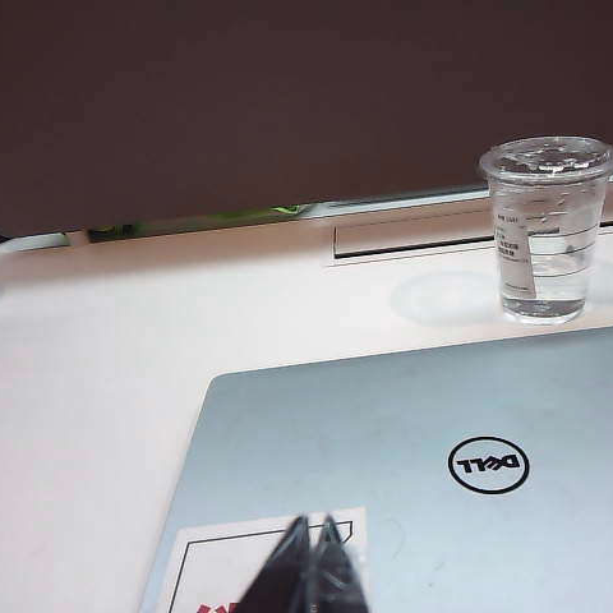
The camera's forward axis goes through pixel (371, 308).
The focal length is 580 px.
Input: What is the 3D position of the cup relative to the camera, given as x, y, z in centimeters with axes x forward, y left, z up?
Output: 39.6, -12.2, 5.3
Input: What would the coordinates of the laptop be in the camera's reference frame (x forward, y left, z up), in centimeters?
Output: 31.5, -8.4, -6.2
